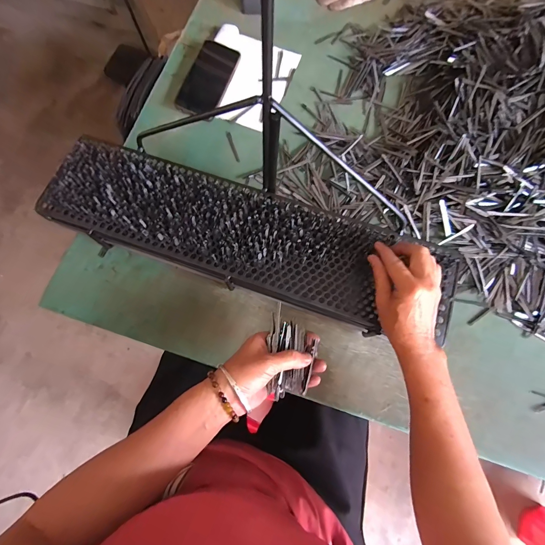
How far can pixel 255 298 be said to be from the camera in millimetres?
478

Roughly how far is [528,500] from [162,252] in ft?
4.355

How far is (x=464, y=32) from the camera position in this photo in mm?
568

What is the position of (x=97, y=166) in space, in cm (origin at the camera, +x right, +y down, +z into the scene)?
(-26.0, -15.7, 44.1)

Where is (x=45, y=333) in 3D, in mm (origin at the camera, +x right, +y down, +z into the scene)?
(-797, 215, 1040)

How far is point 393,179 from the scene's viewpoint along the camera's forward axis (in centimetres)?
51.5

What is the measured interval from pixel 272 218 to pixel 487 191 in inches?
14.07

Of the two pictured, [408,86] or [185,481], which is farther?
[408,86]

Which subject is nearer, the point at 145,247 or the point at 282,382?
the point at 282,382

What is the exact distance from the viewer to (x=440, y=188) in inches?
19.71

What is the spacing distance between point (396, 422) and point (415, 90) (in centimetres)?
60.0

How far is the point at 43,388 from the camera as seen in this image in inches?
40.72

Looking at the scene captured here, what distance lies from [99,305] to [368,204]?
47.5cm

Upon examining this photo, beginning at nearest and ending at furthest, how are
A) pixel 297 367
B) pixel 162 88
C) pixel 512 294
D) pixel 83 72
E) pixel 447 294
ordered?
1. pixel 297 367
2. pixel 447 294
3. pixel 512 294
4. pixel 162 88
5. pixel 83 72

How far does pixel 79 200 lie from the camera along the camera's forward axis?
0.427m

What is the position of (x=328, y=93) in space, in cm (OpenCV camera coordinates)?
(10.9, -35.2, 58.4)

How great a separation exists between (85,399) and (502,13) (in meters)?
1.524

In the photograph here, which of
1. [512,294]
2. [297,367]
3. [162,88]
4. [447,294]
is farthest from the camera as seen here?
[162,88]

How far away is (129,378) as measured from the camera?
1055 millimetres

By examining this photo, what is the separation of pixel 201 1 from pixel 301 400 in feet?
2.730

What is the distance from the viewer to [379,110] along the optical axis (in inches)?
22.46

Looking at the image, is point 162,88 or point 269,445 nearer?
point 269,445

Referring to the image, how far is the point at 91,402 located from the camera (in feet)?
3.364
